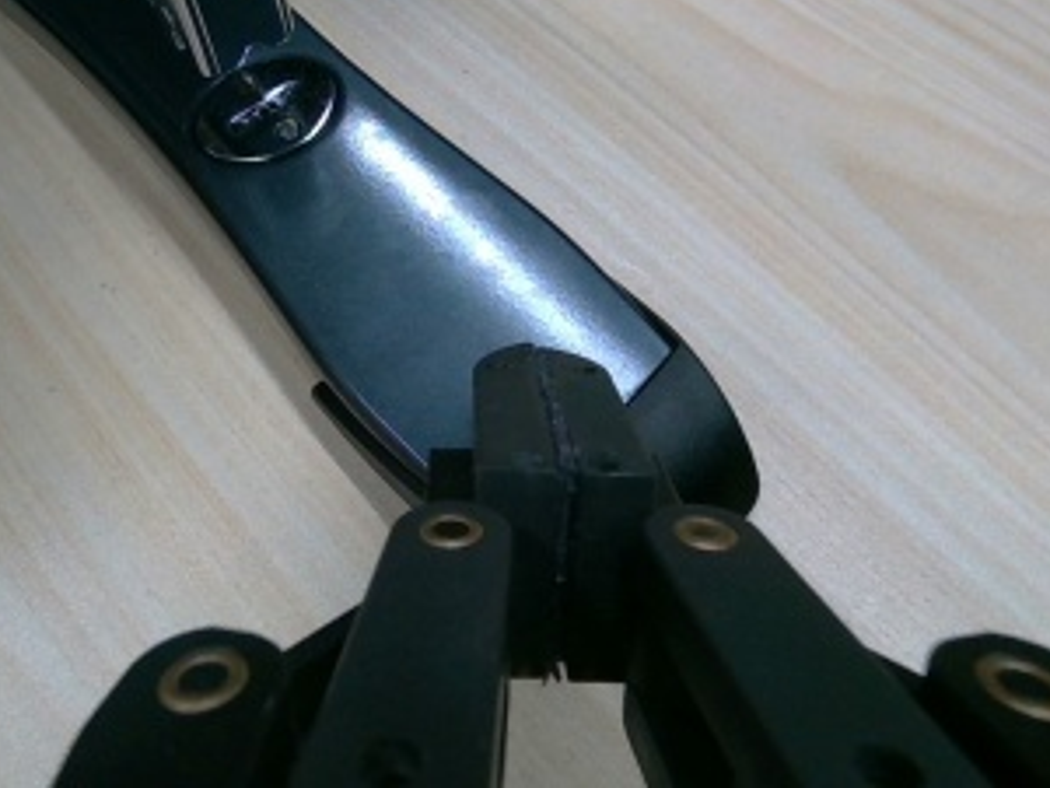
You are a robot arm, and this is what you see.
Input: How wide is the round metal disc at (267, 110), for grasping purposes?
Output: 26 millimetres
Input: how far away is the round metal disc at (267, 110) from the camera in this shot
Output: 138 millimetres
